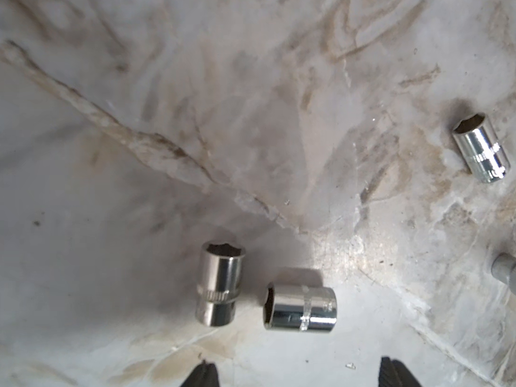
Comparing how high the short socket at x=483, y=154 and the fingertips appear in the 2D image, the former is higher.
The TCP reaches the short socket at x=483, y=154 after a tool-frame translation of 3 in right, 2 in up and 2 in forward.
